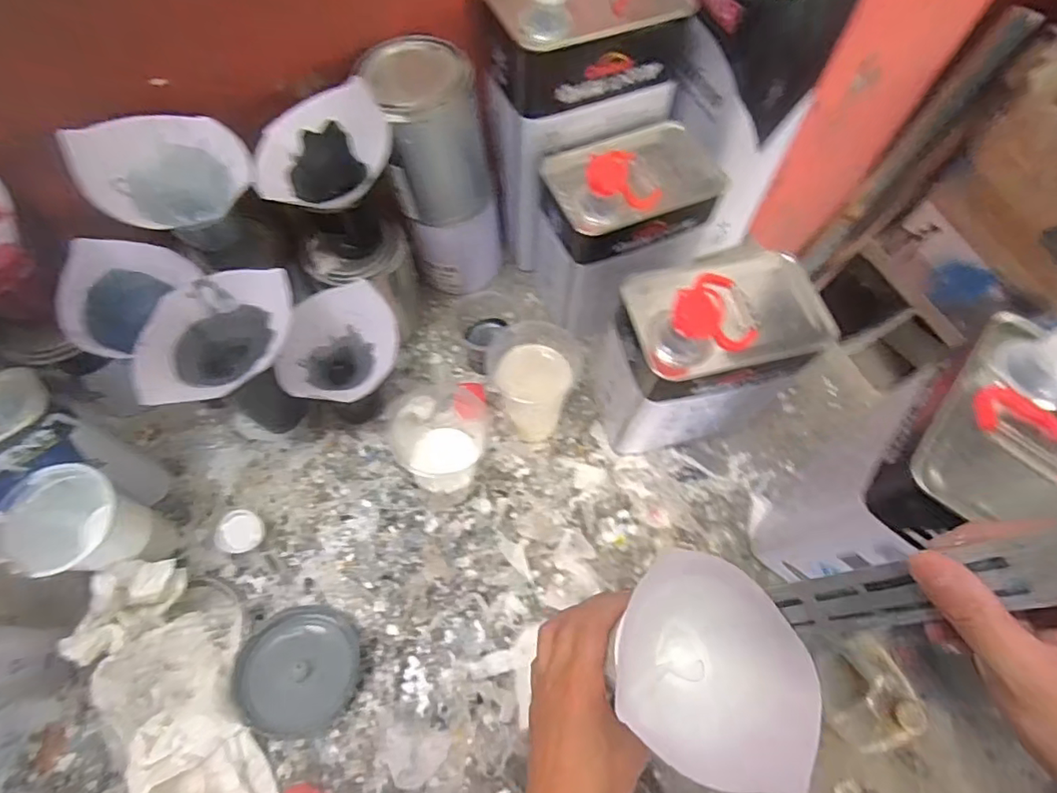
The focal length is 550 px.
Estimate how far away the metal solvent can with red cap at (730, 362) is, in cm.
53.6
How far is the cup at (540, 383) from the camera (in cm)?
56.6
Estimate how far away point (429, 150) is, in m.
0.543
